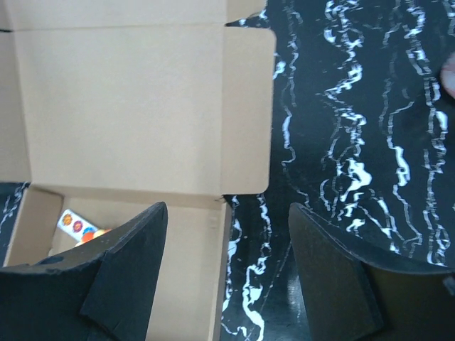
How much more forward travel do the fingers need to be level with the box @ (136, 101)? Looks like 178 mm.
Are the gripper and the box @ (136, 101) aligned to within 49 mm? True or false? False
